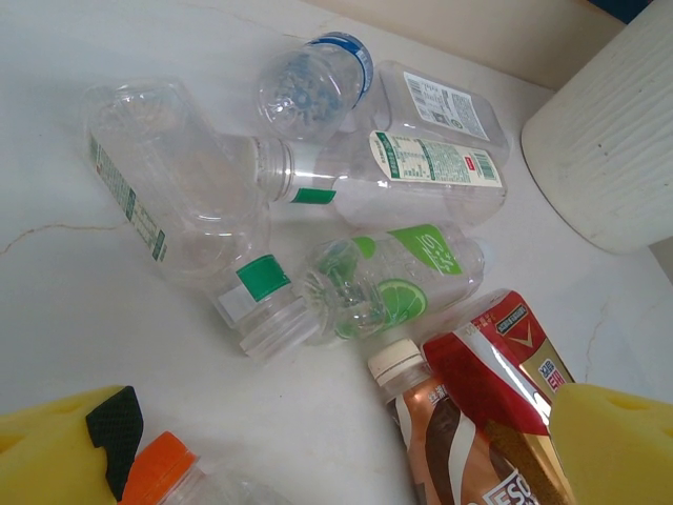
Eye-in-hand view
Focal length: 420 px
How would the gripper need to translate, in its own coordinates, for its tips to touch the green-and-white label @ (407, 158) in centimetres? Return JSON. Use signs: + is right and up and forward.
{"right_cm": 4.5, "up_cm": 0.7, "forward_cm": 21.5}
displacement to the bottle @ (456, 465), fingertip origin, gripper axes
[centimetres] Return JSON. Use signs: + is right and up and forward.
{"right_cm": 5.9, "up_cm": -11.7, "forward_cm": 7.3}
